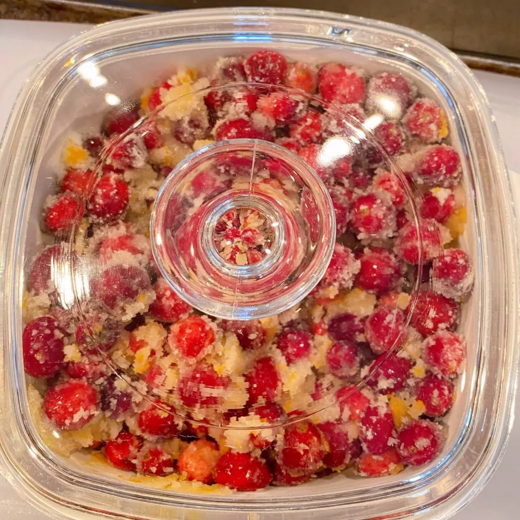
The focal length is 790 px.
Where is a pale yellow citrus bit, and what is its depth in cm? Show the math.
Position in the image: (457, 222)
Endpoints: (452, 237), (462, 206)
Apparent size = sqrt((462 - 452)**2 + (237 - 206)**2) = 33 px
Physical size ~ 1.1 cm
Depth = focal length * physical size / apparent size = 790 * 1.1 / 33 = 26.3 cm
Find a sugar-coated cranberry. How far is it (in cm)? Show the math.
Position in the image: (42, 347)
Endpoints: (42, 377), (43, 316)
Apparent size = sqrt((43 - 42)**2 + (377 - 316)**2) = 61 px
Physical size ~ 2.0 cm
Depth = focal length * physical size / apparent size = 790 * 2.0 / 61 = 25.9 cm
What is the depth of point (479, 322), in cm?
26.3
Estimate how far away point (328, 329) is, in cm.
26.3
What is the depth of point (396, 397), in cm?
26.3
